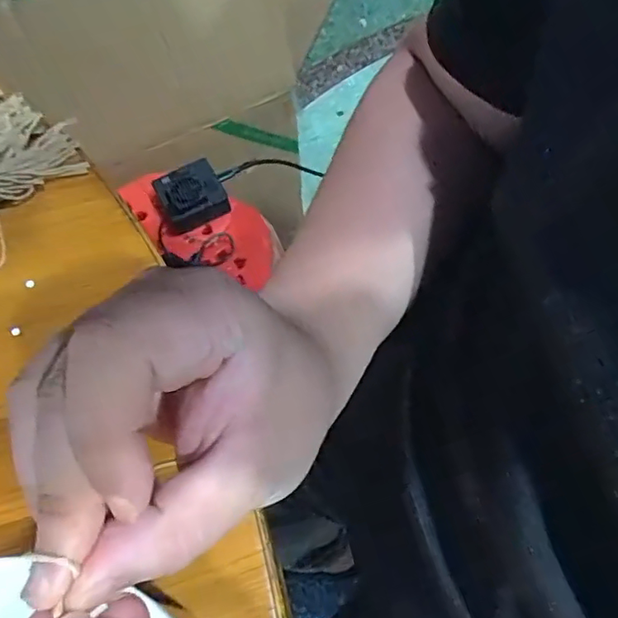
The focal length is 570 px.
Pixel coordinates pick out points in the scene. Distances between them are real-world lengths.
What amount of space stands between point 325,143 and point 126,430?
1.281 meters

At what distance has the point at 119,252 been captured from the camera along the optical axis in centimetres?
38.3

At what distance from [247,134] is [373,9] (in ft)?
2.898

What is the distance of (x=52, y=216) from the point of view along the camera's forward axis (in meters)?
0.390

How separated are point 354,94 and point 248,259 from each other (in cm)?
90.9

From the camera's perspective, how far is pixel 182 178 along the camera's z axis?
0.694 m

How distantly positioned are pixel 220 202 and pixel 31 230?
1.089 ft

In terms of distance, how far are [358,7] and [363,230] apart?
1.411 meters

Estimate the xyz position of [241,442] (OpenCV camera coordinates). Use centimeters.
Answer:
(-2.2, 4.3, 18.2)

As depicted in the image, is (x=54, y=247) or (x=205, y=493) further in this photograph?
(x=54, y=247)

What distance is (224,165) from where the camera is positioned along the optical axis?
2.943 feet

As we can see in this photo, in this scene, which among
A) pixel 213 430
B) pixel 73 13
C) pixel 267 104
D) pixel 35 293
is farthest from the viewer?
pixel 267 104

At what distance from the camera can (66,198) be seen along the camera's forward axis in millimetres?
398

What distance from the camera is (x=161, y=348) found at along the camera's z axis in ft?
0.487

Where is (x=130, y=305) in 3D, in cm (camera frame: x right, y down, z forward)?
(-4.9, -0.1, 15.4)

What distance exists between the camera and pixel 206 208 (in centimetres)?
69.7

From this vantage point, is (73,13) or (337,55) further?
(337,55)

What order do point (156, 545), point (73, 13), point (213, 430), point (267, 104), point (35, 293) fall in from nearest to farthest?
point (156, 545)
point (213, 430)
point (35, 293)
point (73, 13)
point (267, 104)

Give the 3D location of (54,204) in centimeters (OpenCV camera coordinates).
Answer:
(-17.7, -7.3, 39.5)

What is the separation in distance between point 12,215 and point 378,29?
1.387 metres

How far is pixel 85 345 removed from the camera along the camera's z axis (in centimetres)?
14.4

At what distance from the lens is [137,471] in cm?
14.7

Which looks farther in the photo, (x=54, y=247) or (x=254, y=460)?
(x=54, y=247)
